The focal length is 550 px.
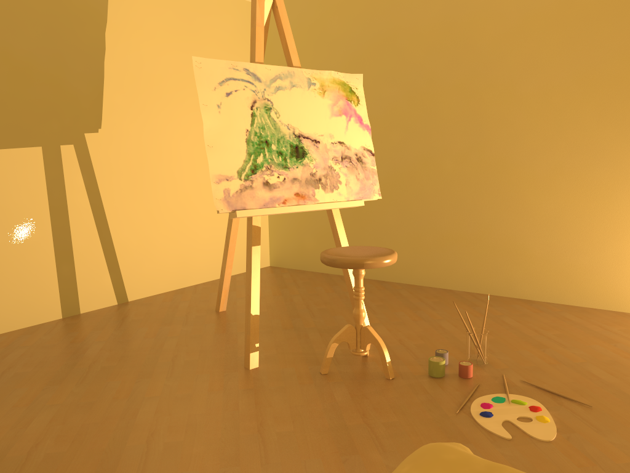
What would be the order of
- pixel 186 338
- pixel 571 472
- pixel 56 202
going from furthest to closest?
pixel 56 202 → pixel 186 338 → pixel 571 472

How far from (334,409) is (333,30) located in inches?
126

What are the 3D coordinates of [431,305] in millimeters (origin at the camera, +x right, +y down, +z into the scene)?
(765, 454, 3582)

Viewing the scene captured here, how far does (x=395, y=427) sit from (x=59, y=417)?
4.22 ft

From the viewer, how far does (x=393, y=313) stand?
343 cm

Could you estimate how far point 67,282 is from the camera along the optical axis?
11.4ft

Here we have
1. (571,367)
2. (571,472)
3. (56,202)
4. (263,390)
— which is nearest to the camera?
(571,472)

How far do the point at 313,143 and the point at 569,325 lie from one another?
70.2 inches

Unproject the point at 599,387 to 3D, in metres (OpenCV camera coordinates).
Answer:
(1.19, 0.63, 2.27)

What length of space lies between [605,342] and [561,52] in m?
1.77

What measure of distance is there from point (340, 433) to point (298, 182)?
128 cm

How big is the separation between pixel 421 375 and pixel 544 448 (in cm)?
69

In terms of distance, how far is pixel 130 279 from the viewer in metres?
3.85

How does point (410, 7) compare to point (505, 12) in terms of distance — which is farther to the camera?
point (410, 7)

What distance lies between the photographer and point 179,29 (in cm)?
405

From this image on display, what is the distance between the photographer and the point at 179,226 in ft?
13.7

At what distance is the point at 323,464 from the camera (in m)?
1.74

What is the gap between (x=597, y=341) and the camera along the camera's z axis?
2834 mm

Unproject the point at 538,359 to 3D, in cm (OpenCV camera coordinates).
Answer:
(106, 59, 260)

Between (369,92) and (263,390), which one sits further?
(369,92)

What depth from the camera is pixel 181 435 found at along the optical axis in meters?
1.95

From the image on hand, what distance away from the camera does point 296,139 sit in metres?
2.78

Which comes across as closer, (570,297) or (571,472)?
(571,472)
